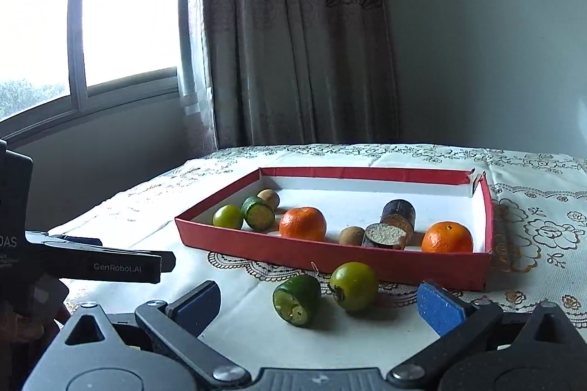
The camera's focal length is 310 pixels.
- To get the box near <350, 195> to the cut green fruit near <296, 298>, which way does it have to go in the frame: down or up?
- Down
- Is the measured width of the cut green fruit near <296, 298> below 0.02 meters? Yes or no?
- No
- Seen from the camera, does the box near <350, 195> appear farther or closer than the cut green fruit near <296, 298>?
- Farther
